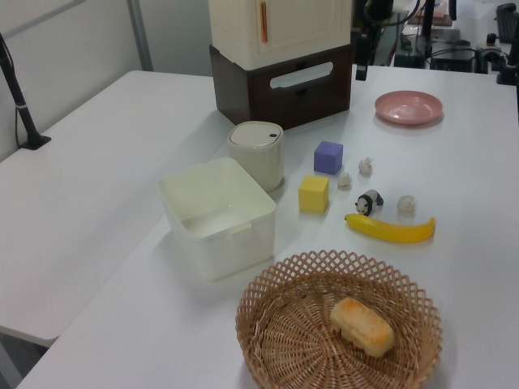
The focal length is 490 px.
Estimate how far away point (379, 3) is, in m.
0.928
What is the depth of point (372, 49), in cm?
98.2
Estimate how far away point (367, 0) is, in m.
0.930
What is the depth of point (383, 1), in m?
0.926
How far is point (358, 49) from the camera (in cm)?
96.1
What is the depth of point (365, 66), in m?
0.994
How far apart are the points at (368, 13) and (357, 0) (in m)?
0.035
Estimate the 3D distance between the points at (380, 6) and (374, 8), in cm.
1.2
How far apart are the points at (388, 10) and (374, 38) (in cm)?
5.9
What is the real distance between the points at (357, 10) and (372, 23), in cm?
3.9
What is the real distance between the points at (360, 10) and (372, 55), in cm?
14.0
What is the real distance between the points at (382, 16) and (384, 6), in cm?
2.0
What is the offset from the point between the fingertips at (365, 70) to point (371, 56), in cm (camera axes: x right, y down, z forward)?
1.7, -3.5, 1.4
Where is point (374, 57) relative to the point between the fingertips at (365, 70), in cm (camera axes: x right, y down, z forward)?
2.2, -3.3, 1.3
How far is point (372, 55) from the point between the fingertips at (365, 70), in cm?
4.3
